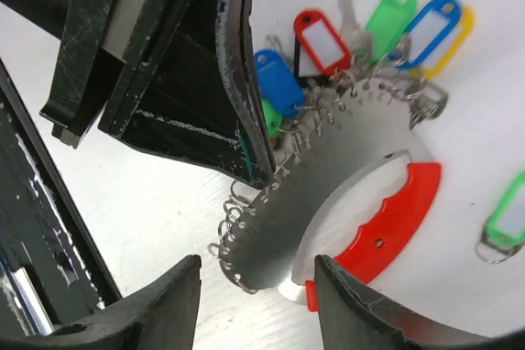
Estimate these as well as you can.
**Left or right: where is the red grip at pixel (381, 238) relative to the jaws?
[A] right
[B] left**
A

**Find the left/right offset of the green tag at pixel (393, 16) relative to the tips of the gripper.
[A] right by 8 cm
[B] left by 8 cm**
A

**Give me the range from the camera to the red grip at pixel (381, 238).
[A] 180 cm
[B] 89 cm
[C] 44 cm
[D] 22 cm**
D

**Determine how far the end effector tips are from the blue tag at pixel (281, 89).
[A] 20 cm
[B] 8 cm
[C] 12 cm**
C

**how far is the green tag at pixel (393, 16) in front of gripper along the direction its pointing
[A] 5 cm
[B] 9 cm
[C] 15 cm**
C

